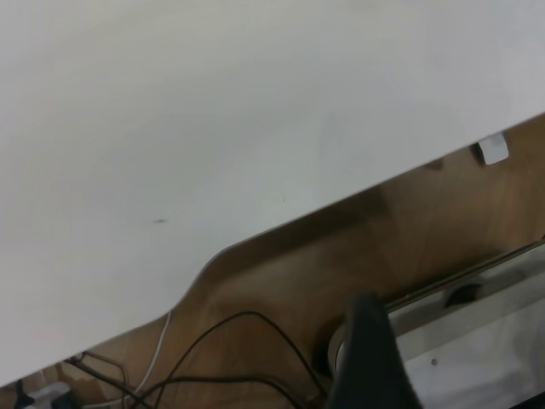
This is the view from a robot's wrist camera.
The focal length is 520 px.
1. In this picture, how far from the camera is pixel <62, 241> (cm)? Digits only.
31.8
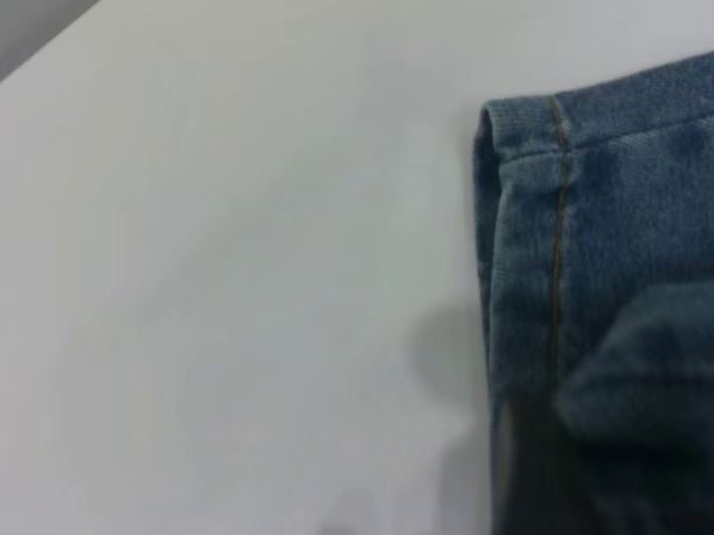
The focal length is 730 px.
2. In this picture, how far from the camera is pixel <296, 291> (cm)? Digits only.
29.3
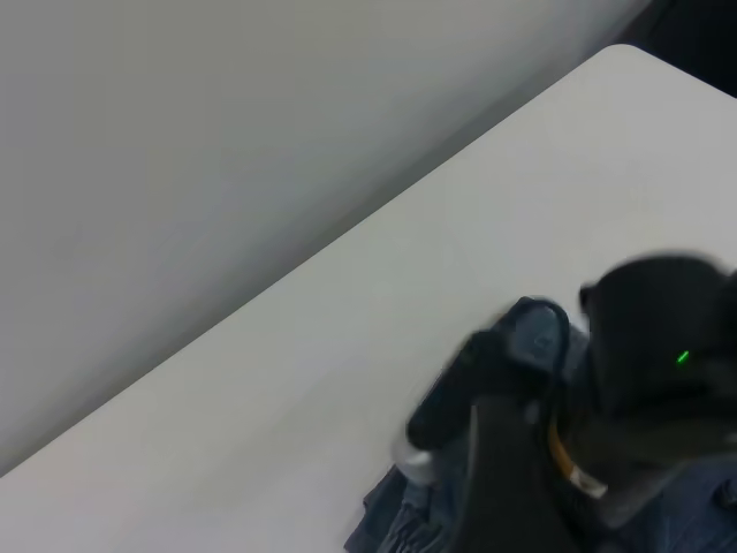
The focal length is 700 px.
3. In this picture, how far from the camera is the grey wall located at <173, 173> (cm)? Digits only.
46.0
